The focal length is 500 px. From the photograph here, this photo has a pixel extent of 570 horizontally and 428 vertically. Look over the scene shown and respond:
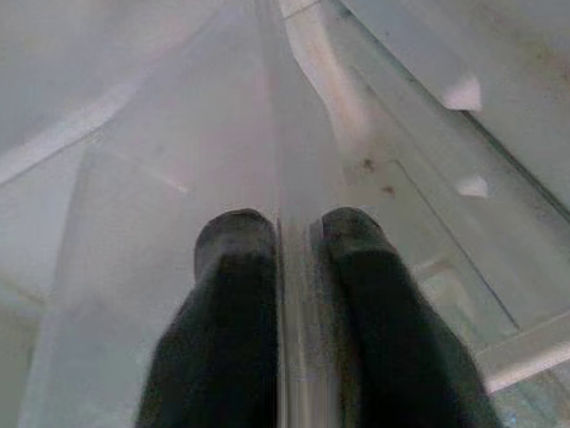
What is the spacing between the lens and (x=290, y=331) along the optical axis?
0.07 meters

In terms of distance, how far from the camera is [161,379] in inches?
2.46

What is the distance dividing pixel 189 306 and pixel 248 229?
0.073 ft

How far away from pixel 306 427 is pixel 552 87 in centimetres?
10.6

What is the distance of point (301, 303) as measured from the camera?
0.08m

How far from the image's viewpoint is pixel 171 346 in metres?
0.07

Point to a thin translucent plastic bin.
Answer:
(176, 207)

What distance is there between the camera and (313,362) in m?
0.07

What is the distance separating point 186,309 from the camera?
71mm

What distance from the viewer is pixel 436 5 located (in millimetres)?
157

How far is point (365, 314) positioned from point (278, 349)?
0.52 inches

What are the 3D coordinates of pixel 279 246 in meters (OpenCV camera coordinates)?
(-0.001, 0.006, 0.086)

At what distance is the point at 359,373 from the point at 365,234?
30mm

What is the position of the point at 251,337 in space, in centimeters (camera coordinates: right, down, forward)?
(-0.4, 1.6, 6.4)

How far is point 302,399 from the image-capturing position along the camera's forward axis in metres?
0.07
